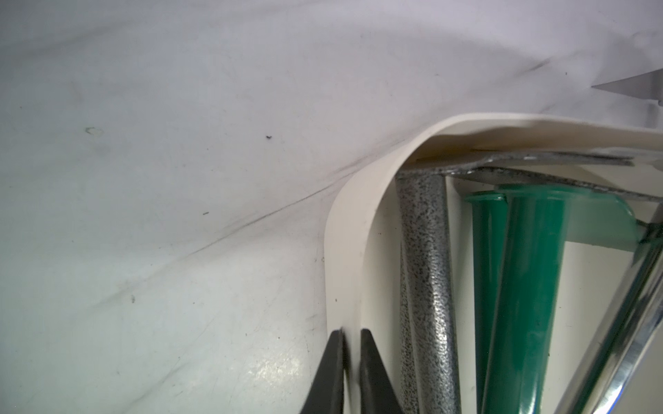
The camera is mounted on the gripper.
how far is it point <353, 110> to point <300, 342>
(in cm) It comes to 14.2 centimetres.
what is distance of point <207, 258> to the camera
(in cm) Approximately 12.7 centimetres.
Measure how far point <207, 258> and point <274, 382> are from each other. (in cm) Close to 8.2 centimetres.
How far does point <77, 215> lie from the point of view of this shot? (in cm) Point <77, 215> sits about 10.8 centimetres away.
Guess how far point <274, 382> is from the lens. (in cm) Maybe 14.3 centimetres.
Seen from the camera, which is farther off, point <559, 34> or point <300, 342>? Looks like point <559, 34>.
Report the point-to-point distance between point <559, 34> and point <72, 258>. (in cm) Straight line: 37.1 centimetres.
